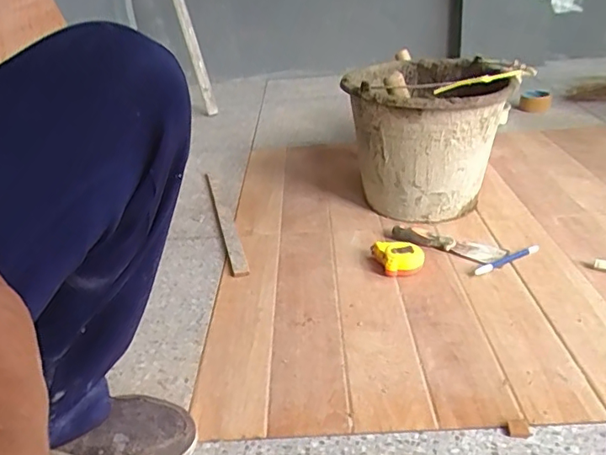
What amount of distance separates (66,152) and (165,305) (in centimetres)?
48.8

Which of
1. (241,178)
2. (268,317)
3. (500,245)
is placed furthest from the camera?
(241,178)

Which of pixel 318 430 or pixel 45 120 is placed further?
pixel 318 430

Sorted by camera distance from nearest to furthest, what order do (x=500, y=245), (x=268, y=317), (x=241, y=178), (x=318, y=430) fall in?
(x=318, y=430) → (x=268, y=317) → (x=500, y=245) → (x=241, y=178)

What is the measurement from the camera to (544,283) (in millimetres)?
860

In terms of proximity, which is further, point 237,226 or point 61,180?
point 237,226

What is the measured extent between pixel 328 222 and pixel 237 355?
39.3 centimetres

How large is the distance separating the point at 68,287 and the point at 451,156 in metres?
0.719

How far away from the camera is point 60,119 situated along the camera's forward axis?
411 mm

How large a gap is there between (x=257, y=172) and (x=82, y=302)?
901 millimetres

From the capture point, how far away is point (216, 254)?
999 millimetres

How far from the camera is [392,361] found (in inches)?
28.20

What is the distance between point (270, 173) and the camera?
1349 millimetres

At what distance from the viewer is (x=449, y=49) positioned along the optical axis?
1.770m

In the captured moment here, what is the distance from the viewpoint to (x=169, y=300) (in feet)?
2.874

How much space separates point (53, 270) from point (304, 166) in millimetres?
974

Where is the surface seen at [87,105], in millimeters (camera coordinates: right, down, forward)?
(-163, -92, 410)

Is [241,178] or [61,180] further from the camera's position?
[241,178]

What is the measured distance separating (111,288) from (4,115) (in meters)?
0.165

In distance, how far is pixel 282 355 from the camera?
0.745 meters

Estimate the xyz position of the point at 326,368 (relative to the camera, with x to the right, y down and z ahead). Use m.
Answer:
(0.030, 0.185, 0.713)

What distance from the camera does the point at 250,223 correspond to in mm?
1102

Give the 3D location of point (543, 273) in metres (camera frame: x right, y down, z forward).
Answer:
(0.389, 0.074, 0.878)
